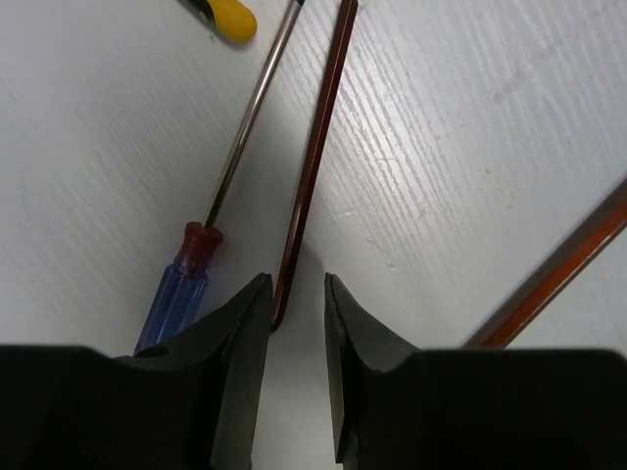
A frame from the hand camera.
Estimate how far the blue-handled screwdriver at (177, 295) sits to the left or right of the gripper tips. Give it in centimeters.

5 cm left.

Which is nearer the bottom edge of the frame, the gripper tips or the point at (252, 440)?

The point at (252, 440) is nearer the bottom of the frame than the gripper tips.

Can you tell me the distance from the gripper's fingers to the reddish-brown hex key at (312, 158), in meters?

Something like 0.05 m.

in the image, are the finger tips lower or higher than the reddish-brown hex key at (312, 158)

In the image, the finger tips appear lower than the reddish-brown hex key at (312, 158).

